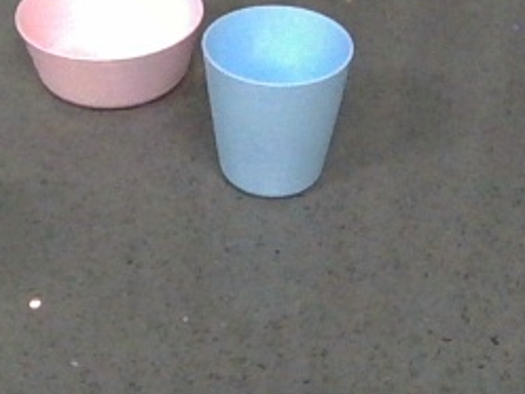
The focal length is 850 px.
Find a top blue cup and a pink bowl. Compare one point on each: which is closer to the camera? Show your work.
Top blue cup: at (278, 62), depth ≈ 46.8 cm
Pink bowl: at (109, 32), depth ≈ 59.5 cm
Depths: 46.8 < 59.5
Answer: top blue cup
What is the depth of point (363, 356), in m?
0.368
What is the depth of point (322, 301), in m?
0.394
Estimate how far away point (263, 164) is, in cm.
43.8
